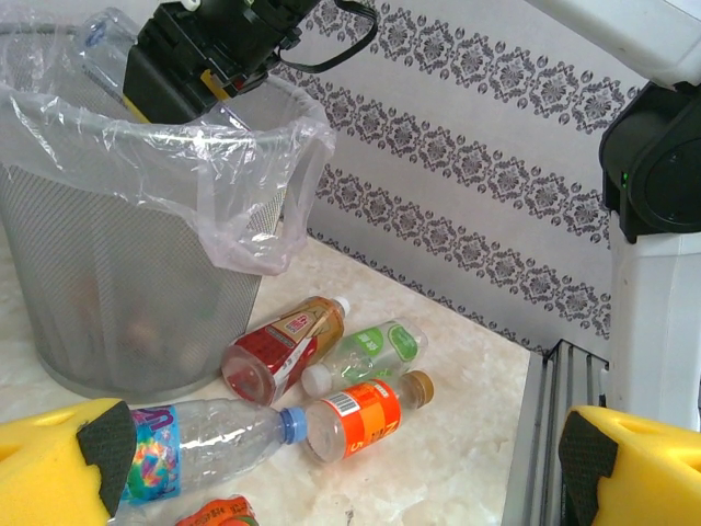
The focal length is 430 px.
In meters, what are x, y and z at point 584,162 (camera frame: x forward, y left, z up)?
(0.592, -0.334, 0.144)

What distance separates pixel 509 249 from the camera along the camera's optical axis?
68.6 cm

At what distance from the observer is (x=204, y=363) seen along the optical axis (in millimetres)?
417

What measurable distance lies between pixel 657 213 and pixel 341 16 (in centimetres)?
58.0

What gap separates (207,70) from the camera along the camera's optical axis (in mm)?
298

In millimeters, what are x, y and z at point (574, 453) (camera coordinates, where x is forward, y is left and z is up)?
(89, -48, -39)

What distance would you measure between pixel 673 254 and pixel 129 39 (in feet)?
1.642

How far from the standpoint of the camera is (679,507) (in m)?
0.063

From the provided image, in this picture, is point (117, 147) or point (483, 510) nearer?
point (117, 147)

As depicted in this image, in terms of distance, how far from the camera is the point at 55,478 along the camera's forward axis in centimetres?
7.0

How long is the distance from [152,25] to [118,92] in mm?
195

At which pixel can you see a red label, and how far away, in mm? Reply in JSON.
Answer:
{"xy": [279, 345], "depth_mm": 433}

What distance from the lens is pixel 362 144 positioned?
2.405 ft

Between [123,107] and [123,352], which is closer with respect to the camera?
[123,352]

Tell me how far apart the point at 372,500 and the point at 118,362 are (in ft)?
0.850

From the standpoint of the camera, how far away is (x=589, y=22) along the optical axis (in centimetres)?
23.7

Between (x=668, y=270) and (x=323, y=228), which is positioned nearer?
(x=668, y=270)

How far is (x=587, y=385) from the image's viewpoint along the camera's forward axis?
0.625m
